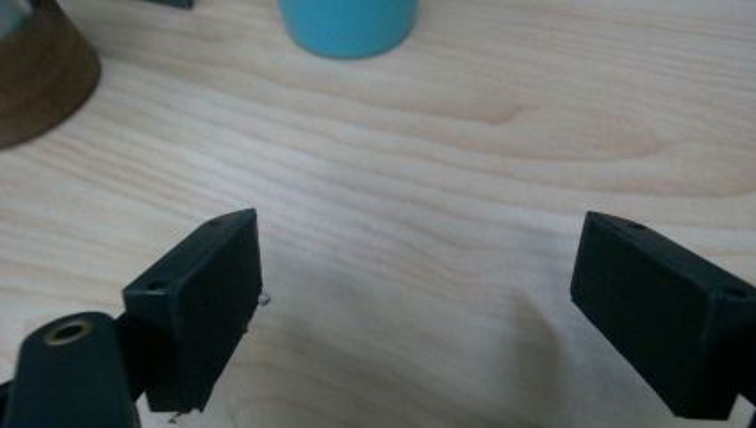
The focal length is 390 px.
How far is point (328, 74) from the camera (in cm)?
16.0
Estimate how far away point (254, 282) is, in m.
0.086
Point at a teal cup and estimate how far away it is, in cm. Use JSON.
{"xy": [346, 22], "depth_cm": 14.7}
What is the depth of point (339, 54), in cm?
16.1
